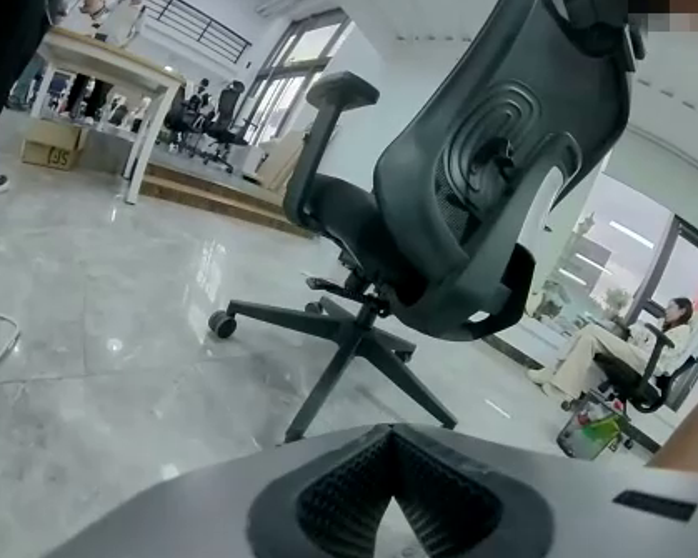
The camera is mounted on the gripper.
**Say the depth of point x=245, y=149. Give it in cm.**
362.3 centimeters

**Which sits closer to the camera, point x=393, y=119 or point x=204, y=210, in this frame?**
point x=204, y=210

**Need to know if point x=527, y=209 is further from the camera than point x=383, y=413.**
no

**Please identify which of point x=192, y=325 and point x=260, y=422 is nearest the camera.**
point x=260, y=422

